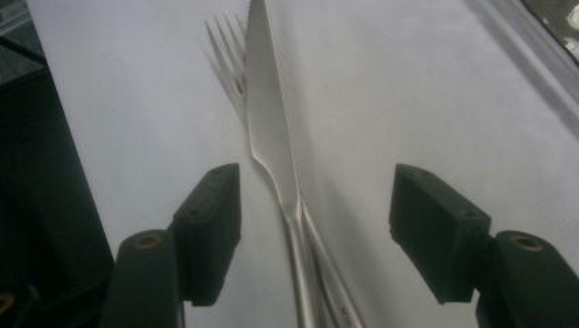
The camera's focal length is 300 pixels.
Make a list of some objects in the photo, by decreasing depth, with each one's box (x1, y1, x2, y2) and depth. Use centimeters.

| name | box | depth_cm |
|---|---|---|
| silver metal fork | [205, 14, 366, 328] | 17.5 |
| silver table knife | [246, 0, 325, 328] | 14.7 |

